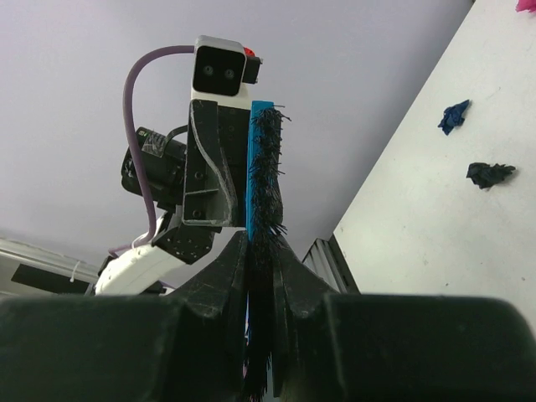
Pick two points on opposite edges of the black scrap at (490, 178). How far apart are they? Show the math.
Actual size ~ 2.7 cm
Opposite edges: (490, 186), (491, 166)
Size in the image = sqrt((491 - 490)**2 + (186 - 166)**2) = 20 px
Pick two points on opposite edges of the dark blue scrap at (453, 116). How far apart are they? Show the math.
Actual size ~ 5.2 cm
Opposite edges: (446, 134), (459, 103)
Size in the image = sqrt((459 - 446)**2 + (134 - 103)**2) = 34 px
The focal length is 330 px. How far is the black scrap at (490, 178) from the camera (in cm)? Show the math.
Depth = focal length * actual size / size in the image = 330 * 2.7 / 20 = 44.6 cm
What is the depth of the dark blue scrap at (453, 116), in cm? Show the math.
Depth = focal length * actual size / size in the image = 330 * 5.2 / 34 = 50.5 cm
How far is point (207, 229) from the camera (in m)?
0.36
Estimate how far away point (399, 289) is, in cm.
51.3
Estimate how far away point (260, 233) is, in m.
0.12
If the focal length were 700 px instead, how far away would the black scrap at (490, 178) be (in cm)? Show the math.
Depth = focal length * actual size / size in the image = 700 * 2.7 / 20 = 94.5 cm
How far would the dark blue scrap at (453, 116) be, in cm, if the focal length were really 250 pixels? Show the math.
Depth = focal length * actual size / size in the image = 250 * 5.2 / 34 = 38.2 cm
